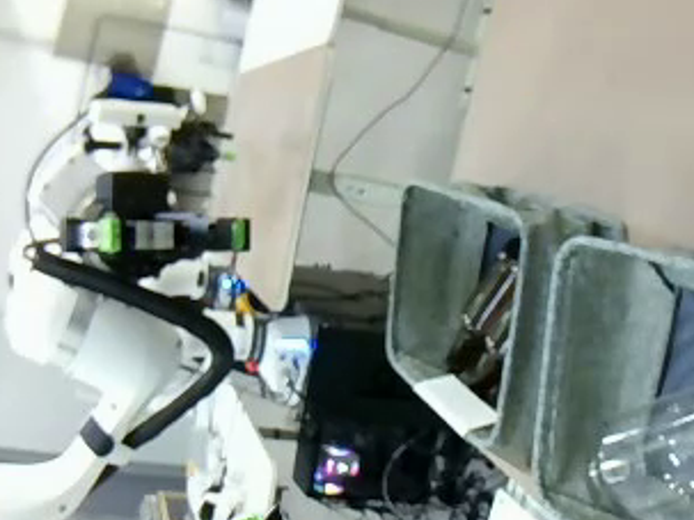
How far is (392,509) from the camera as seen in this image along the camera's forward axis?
2641mm

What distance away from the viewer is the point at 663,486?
61.6cm

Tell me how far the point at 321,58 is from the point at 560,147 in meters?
1.09

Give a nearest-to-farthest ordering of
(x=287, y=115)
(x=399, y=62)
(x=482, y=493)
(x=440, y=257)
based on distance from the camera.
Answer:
(x=440, y=257), (x=287, y=115), (x=482, y=493), (x=399, y=62)

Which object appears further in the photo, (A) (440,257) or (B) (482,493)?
(B) (482,493)

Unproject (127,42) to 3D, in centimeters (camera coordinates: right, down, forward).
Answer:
(-136.2, -132.2, 490.4)

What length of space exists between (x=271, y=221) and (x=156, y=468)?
388.3cm

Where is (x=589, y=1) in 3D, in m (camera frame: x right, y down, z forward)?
(0.252, -0.282, 0.846)

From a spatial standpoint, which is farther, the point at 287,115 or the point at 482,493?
the point at 482,493

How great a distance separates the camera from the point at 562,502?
63.5cm

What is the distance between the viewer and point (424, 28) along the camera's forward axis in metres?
2.58

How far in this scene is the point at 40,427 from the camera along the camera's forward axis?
198.65 inches

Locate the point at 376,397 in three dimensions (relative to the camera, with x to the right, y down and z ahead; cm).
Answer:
(7.3, 35.2, 213.9)

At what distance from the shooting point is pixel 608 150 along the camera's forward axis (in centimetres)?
77.6

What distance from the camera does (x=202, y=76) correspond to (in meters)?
5.07

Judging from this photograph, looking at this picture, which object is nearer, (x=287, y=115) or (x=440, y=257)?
(x=440, y=257)

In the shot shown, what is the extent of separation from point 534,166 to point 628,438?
14.17 inches

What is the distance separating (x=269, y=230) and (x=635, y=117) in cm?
130.1

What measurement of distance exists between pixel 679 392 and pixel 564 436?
100mm

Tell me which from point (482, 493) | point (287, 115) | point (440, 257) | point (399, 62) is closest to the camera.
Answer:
point (440, 257)

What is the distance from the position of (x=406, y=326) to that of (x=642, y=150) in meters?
0.35

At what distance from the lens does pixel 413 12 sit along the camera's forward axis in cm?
262.7

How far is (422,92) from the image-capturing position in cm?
256.9
